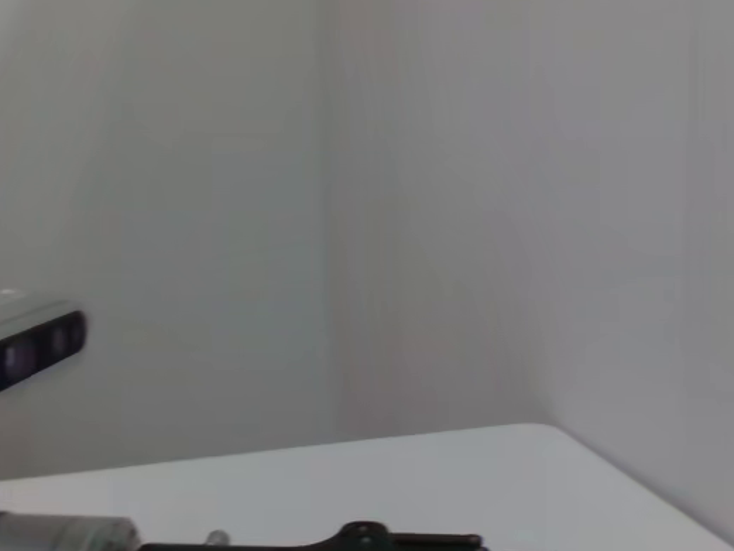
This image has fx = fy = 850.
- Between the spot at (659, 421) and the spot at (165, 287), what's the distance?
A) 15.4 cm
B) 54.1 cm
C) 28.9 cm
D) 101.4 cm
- D
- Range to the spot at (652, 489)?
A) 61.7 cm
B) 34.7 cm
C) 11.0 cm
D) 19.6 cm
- A
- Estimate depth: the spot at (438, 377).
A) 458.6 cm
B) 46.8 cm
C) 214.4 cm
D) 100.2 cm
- D
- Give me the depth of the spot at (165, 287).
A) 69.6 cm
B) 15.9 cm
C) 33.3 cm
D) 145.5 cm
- D
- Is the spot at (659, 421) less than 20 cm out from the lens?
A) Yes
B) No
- B
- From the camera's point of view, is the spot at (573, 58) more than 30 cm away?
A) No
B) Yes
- B
